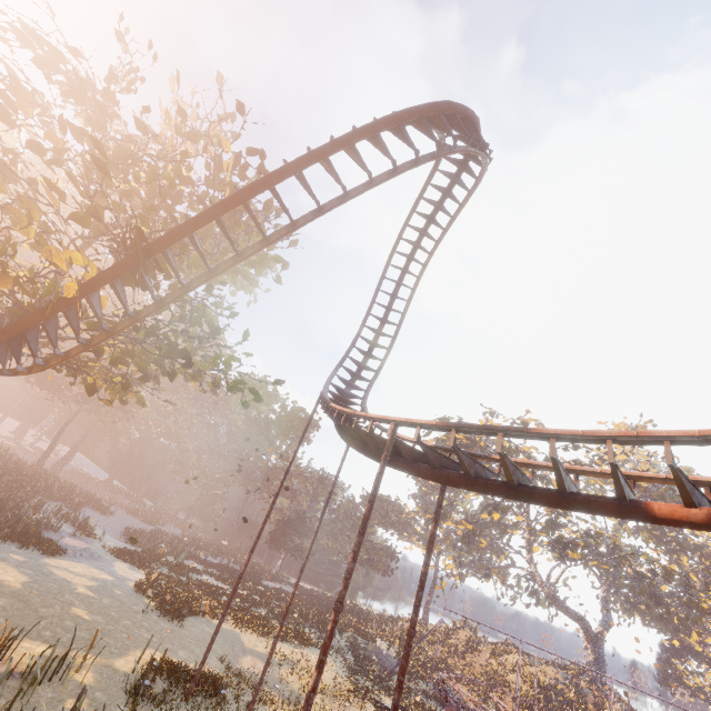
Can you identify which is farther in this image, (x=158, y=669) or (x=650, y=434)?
(x=158, y=669)

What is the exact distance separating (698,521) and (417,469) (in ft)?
16.7

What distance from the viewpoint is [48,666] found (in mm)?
10797

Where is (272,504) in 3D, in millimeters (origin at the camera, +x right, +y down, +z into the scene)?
(-3385, 6111, 14539)

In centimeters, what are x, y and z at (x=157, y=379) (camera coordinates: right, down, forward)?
(-863, 104, 1547)

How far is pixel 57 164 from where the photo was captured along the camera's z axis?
34.2ft

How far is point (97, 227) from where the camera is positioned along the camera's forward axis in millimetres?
12352

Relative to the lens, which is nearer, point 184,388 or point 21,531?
point 21,531

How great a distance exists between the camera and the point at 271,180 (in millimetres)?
9977

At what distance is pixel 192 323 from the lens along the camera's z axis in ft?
39.2

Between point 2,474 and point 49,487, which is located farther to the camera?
point 49,487

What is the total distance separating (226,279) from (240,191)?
853 cm

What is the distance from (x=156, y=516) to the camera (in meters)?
56.3

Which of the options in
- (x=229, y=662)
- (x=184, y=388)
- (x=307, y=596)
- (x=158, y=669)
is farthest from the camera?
(x=184, y=388)

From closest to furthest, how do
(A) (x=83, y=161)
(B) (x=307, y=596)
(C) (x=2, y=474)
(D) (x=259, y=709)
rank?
1. (A) (x=83, y=161)
2. (D) (x=259, y=709)
3. (C) (x=2, y=474)
4. (B) (x=307, y=596)

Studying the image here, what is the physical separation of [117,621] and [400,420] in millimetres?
16701

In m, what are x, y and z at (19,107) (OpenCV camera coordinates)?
(-8.52, -6.30, 9.02)

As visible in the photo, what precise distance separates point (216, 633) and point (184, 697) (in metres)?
1.68

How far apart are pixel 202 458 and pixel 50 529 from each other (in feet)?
184

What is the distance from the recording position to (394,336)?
70.7 feet

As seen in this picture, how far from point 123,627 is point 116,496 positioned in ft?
210

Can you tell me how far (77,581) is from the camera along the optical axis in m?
18.1

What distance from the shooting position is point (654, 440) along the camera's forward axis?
5.38 m
